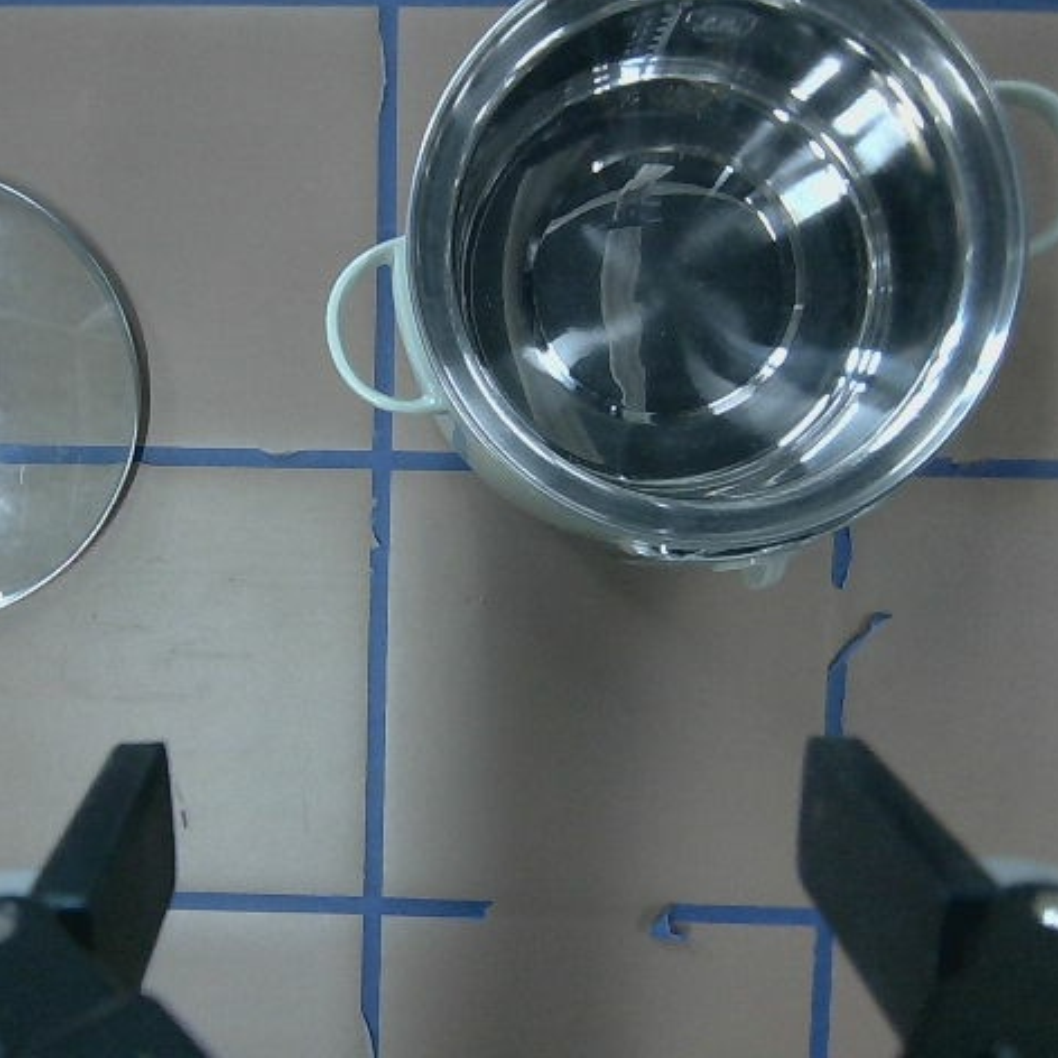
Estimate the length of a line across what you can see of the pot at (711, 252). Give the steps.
Real size ≈ 23.8 cm
Edge pixels: (444, 93), (977, 398)
Apparent size = √((977 − 444)² + (398 − 93)²) = 614 px
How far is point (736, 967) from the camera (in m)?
0.56
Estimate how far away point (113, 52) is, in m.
0.54
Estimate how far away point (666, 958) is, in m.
0.56
